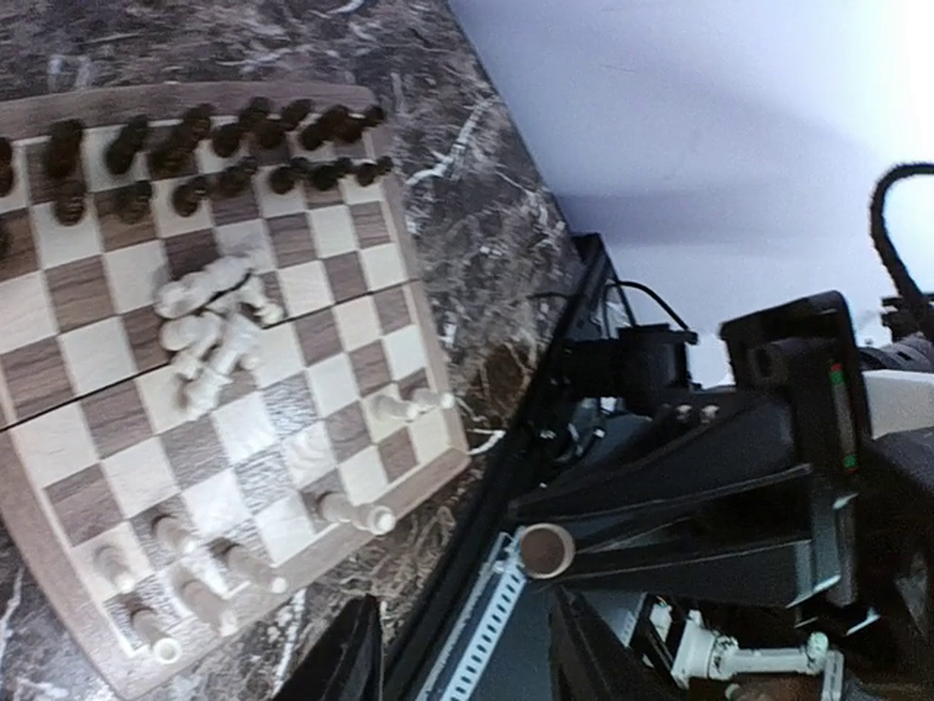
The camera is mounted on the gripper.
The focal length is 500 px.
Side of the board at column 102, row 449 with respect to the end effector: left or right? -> left
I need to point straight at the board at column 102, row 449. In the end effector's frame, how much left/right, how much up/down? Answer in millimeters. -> left: 158 mm / down: 25 mm
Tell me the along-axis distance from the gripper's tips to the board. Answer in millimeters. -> 85 mm
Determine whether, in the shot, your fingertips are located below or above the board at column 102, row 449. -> below
